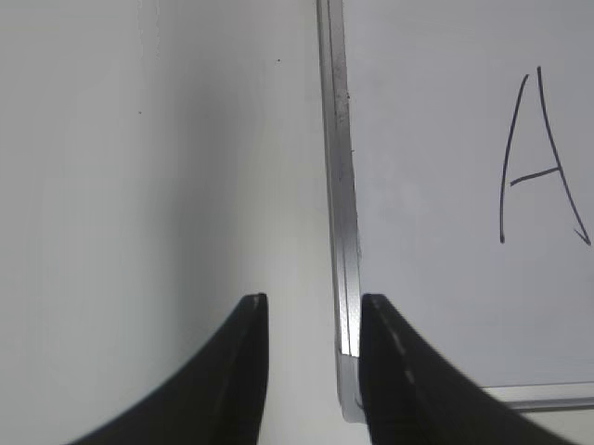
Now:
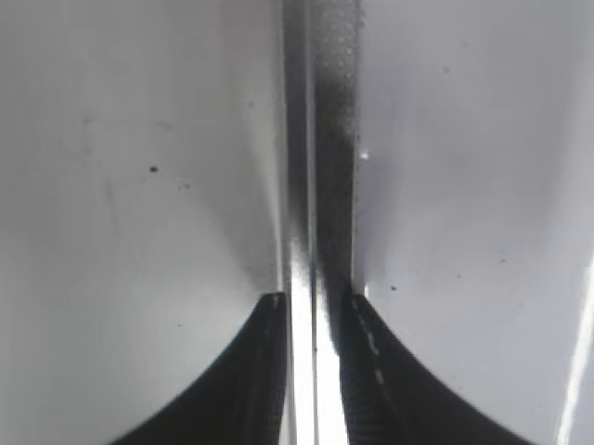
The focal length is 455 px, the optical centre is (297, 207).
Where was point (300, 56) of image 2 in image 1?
[322, 20]
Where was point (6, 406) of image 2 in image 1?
[216, 147]
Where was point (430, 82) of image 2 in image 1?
[359, 26]
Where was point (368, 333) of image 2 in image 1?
on the gripper
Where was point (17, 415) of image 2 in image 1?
[220, 151]
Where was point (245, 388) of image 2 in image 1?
on the gripper
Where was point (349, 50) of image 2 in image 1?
[336, 18]
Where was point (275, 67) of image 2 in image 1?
[315, 22]
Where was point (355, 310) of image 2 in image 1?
on the gripper
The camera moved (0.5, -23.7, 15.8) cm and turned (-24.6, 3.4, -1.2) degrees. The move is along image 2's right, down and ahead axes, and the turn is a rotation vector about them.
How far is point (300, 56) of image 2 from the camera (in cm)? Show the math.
In image 1: (322, 20)
Lens distortion: small
With the camera's turn undone = (322, 20) rotated by (24.6, -3.4, 1.2) degrees = (306, -278)
Disparity in y = -278 − 56 = -334 px
Pixels from centre = -278 − 207 = -485 px
Depth = (focal length × move down − pixels from centre × move ahead) / disparity = (455 × (-23.7) − (-485) × 15.8) / (-334) = (-10783.5 − (-7663)) / (-334) = -3120.5 / (-334) = 9.3 cm
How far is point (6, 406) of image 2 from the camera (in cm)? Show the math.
In image 1: (216, 147)
Lens distortion: small
With the camera's turn undone = (216, 147) rotated by (24.6, -3.4, 1.2) degrees = (175, -84)
Disparity in y = -84 − 406 = -490 px
Pixels from centre = -84 − 207 = -291 px
Depth = (focal length × move down − pixels from centre × move ahead) / disparity = (455 × (-23.7) − (-291) × 15.8) / (-490) = (-10783.5 − (-4597.8)) / (-490) = -6185.7 / (-490) = 12.6 cm
